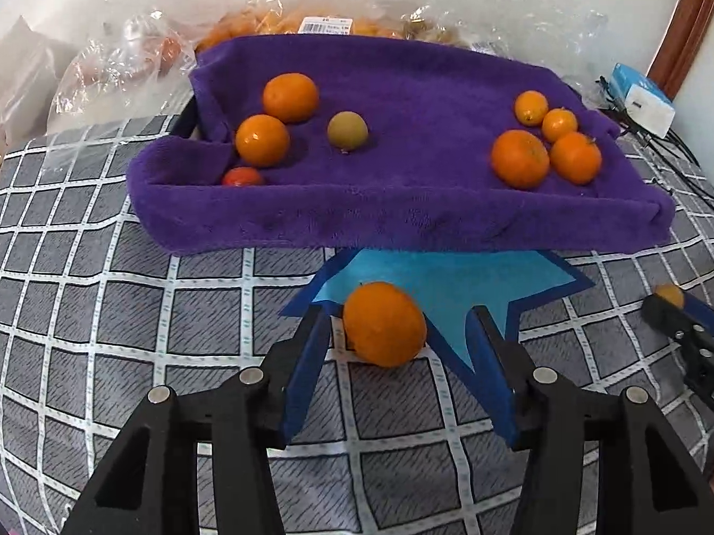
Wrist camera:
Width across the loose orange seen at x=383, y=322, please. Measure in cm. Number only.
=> 3.5
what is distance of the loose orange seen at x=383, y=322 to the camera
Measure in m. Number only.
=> 0.118
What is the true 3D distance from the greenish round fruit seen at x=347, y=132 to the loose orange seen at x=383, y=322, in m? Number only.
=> 0.122
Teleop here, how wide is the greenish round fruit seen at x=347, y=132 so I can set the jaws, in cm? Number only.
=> 2.5
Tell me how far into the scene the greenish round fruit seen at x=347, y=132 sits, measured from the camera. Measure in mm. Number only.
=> 191
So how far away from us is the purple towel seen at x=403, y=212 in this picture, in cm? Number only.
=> 14.6
